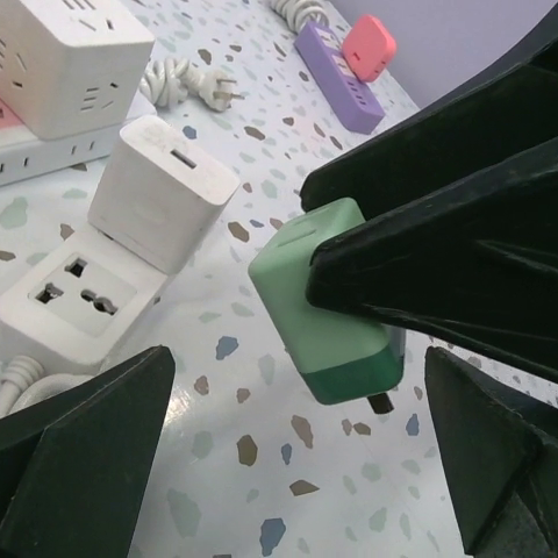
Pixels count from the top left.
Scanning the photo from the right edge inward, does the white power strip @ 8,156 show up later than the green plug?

yes

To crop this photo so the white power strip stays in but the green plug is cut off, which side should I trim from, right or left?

right

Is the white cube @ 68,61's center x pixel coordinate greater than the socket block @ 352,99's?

no

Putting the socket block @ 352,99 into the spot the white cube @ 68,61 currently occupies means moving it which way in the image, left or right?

left

